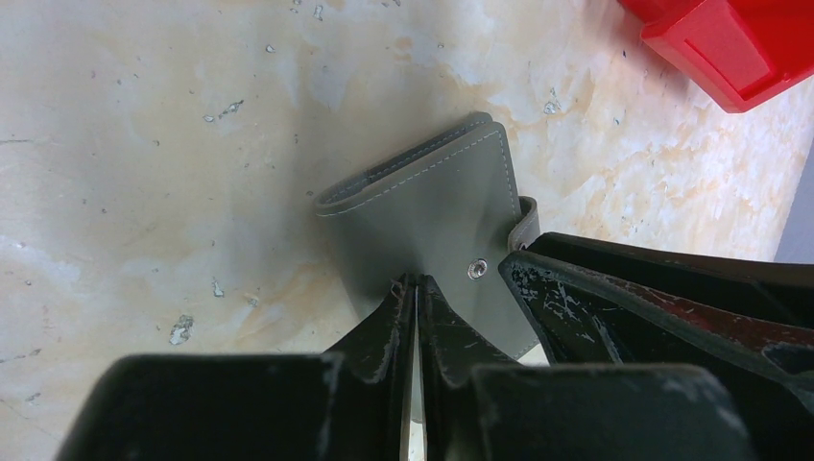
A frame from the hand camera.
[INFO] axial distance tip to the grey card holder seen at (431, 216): 1.5 centimetres
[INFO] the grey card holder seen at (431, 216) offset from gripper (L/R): Right by 0.6 centimetres
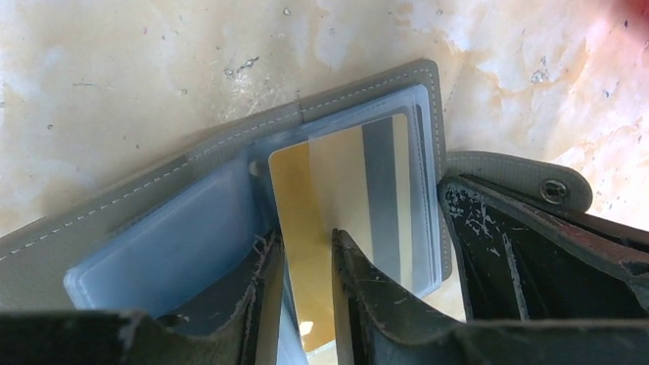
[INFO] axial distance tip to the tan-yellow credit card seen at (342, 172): 1.6 centimetres
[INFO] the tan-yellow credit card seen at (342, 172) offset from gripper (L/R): Right by 1.3 centimetres
